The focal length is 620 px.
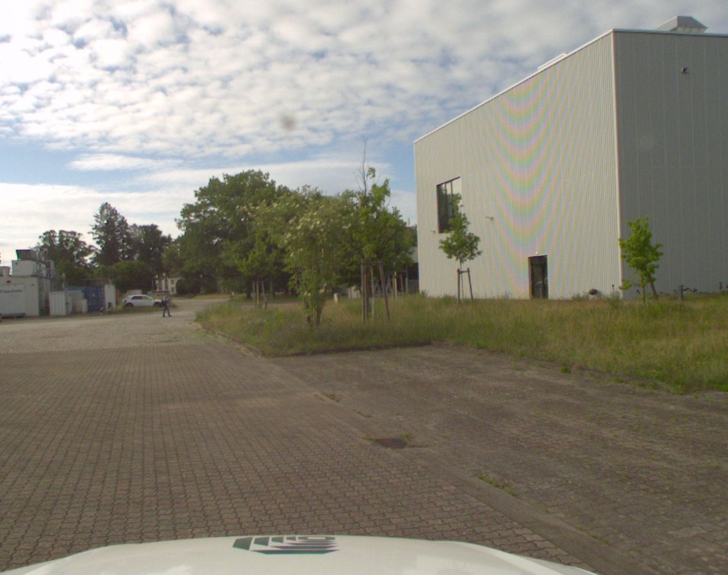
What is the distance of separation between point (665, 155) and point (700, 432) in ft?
109

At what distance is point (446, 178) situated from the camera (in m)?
53.5

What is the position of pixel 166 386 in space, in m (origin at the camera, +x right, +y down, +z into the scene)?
(-3.54, 1.73, 10.63)

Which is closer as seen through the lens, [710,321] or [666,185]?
[710,321]

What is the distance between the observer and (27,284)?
51.6 m

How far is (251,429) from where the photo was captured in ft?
24.1

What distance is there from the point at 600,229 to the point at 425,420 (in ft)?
105

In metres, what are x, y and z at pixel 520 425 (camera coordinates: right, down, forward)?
(1.69, 1.55, 7.33)

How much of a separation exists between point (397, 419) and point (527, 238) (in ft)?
122

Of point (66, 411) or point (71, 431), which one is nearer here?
point (71, 431)

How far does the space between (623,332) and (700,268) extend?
25.4 meters

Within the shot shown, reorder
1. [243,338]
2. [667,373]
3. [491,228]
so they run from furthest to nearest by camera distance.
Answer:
[491,228] > [243,338] > [667,373]

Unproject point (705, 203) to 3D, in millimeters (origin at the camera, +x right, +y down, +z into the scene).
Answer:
(18077, -4463, 37130)

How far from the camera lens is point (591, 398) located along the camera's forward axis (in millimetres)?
8781

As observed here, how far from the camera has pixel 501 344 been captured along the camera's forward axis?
13606mm

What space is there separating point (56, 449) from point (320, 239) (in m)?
9.10

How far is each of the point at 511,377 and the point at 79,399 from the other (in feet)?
23.1

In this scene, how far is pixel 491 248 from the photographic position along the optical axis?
4750 cm

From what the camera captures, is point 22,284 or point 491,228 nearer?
point 491,228

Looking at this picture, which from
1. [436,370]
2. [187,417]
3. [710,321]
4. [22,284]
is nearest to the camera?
[187,417]

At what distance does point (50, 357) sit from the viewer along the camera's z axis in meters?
15.7

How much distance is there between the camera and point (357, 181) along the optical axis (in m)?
17.9

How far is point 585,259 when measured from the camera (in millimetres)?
38185
